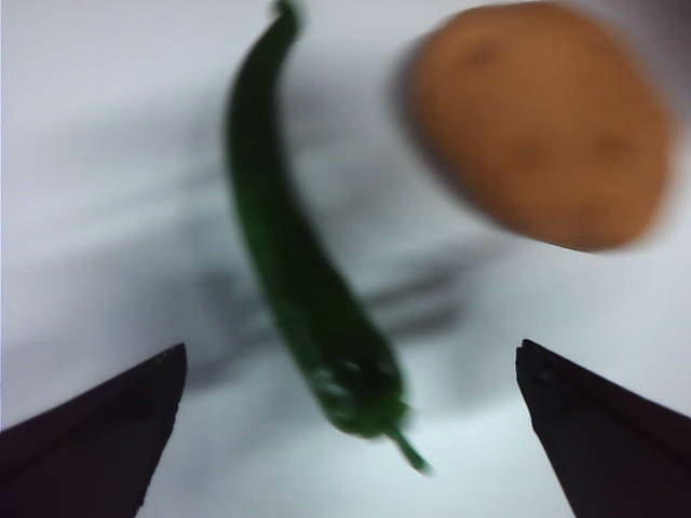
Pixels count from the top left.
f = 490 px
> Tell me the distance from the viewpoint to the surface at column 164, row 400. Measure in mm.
I'd say 116 mm.
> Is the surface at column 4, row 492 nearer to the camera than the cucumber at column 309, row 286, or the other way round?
The surface at column 4, row 492, it seems.
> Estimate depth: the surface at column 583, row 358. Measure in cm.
It's roughly 19.1 cm from the lens.
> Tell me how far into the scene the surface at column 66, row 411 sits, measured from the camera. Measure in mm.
Maybe 93 mm.
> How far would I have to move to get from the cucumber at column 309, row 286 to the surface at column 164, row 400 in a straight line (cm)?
Estimated: 6.0 cm.
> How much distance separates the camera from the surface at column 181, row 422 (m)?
Its depth is about 0.183 m.
